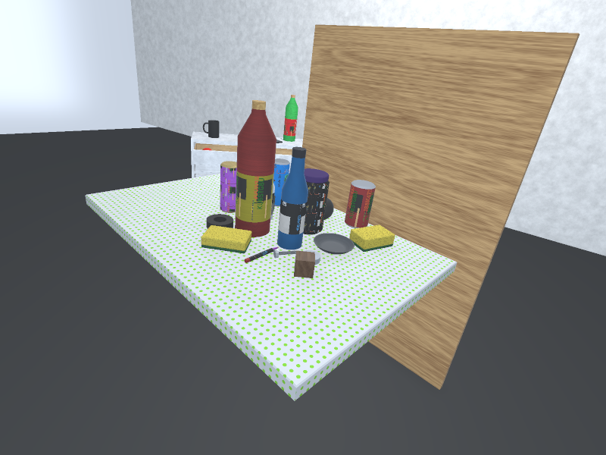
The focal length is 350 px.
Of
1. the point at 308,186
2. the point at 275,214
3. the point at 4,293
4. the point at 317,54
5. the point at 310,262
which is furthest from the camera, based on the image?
the point at 4,293

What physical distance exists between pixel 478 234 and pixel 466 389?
26.31 inches

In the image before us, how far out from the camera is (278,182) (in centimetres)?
101.7

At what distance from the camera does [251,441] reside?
3.600ft

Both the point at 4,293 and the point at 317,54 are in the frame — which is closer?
the point at 317,54

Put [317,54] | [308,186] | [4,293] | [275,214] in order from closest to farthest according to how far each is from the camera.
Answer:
[308,186], [275,214], [317,54], [4,293]

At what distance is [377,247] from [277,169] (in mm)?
360

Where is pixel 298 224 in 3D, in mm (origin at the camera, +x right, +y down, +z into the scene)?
(-9, -6, 799)

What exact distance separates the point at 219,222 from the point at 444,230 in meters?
0.759

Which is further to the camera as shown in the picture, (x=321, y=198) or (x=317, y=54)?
(x=317, y=54)

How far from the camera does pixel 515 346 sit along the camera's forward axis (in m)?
1.631

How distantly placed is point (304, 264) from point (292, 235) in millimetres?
115

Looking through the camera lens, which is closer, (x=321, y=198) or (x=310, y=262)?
(x=310, y=262)

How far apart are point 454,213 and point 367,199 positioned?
0.394 metres

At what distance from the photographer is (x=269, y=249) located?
0.792 m

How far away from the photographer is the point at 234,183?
3.072 feet

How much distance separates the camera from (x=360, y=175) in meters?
1.377

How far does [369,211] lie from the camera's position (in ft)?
3.142

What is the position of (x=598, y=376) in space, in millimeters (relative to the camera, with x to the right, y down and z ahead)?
(1274, 643, 1517)

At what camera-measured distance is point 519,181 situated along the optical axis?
1003 millimetres

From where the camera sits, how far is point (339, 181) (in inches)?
57.26

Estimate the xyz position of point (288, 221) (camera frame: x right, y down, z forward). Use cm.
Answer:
(-3.2, -1.3, 79.2)

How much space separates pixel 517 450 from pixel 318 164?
1.250 meters
